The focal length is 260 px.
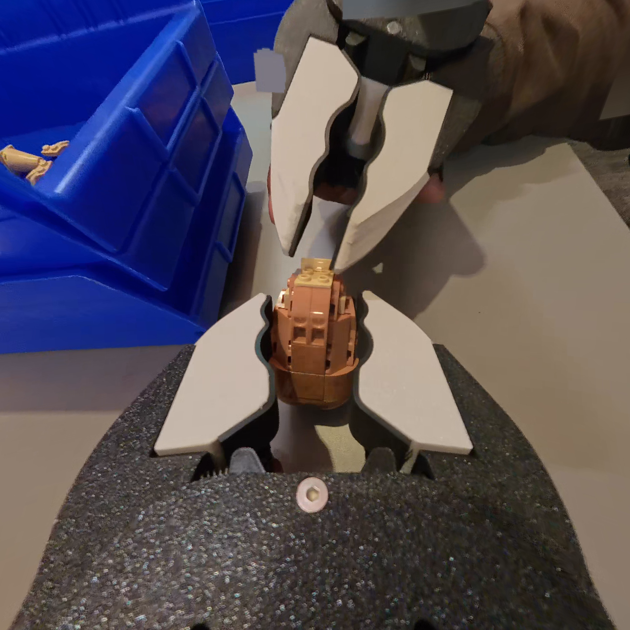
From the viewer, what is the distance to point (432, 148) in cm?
11.2

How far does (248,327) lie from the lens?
10.1cm

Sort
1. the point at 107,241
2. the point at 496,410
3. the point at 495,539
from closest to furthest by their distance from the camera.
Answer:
1. the point at 495,539
2. the point at 496,410
3. the point at 107,241

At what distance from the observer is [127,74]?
0.420 feet

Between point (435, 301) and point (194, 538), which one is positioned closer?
point (194, 538)

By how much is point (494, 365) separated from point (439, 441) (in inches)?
4.97

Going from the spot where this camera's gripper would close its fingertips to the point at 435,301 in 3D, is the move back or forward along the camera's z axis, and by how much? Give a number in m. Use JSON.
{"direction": "forward", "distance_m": 0.042}

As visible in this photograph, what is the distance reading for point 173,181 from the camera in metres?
0.138

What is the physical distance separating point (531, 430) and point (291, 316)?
143 millimetres

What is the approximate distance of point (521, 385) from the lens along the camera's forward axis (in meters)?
0.153

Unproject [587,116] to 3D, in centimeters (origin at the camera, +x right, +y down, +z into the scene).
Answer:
(24.4, -17.8, 23.6)

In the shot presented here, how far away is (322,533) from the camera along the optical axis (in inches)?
1.76

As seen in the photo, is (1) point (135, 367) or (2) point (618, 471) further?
(1) point (135, 367)

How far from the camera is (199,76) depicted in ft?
0.558

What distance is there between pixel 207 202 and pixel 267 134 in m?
0.200

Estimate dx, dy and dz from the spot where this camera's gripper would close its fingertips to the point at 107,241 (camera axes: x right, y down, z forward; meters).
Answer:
(-0.076, -0.018, -0.046)

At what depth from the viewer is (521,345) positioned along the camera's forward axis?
16.4 centimetres

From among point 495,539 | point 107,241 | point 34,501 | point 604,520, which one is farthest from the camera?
point 34,501

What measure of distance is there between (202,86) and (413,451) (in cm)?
23.9

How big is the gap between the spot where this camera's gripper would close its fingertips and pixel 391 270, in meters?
0.090

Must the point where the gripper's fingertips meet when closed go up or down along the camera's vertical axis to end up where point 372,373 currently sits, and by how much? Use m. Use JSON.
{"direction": "down", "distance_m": 0.027}

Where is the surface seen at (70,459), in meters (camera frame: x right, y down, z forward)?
(-0.160, 0.094, 0.172)

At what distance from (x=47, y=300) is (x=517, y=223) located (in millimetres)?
307

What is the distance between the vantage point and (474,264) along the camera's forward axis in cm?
19.6

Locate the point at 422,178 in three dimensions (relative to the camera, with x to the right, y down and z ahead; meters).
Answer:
(0.045, -0.057, 0.111)

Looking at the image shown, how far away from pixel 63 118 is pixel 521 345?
0.406 m

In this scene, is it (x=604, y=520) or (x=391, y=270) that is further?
(x=391, y=270)
